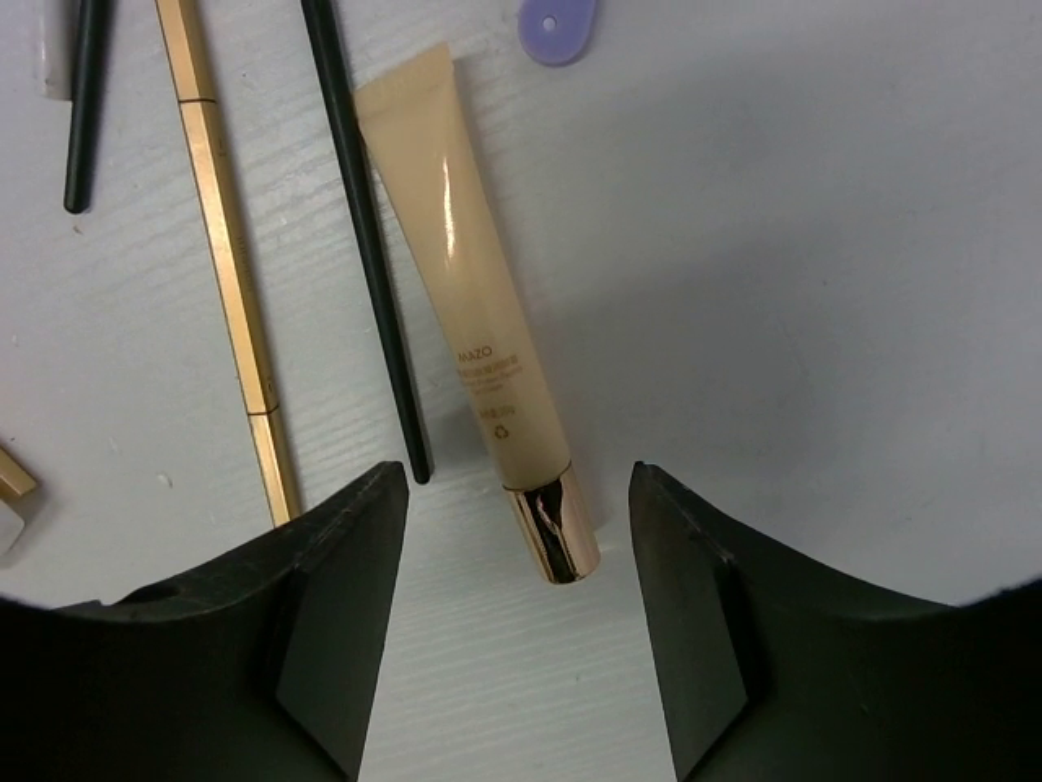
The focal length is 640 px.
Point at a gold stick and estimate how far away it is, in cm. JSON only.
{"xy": [192, 106], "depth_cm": 13.7}
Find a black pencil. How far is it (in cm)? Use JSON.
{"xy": [388, 329], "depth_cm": 15.4}
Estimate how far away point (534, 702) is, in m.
0.193
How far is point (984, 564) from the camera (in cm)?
17.3
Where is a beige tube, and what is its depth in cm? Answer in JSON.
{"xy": [411, 114], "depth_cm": 13.4}
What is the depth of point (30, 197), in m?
0.149
